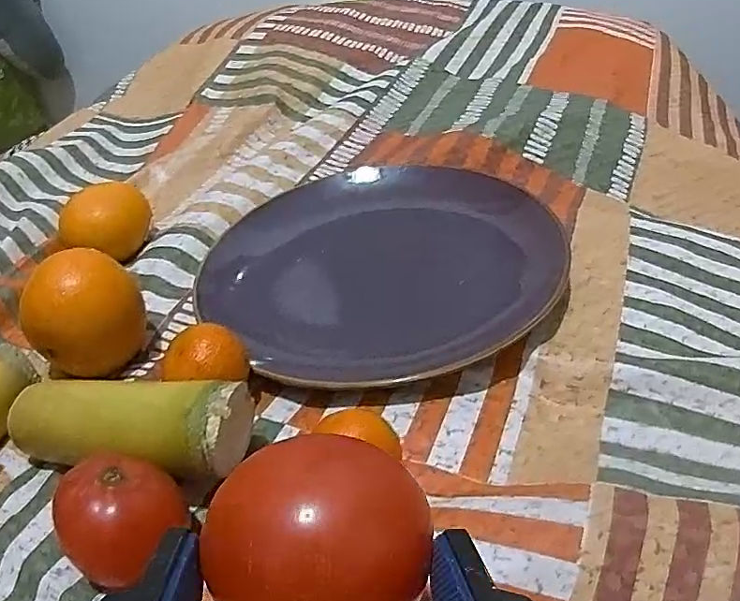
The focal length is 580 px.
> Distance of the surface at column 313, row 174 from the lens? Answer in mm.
408mm
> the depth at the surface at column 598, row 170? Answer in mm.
419mm
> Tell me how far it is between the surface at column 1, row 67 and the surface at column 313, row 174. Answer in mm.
1460mm
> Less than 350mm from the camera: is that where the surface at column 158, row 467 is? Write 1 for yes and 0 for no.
1
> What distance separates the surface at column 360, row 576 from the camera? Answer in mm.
90mm
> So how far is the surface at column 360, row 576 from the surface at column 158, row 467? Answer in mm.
111mm
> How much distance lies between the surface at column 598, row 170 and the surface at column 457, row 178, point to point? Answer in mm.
140mm
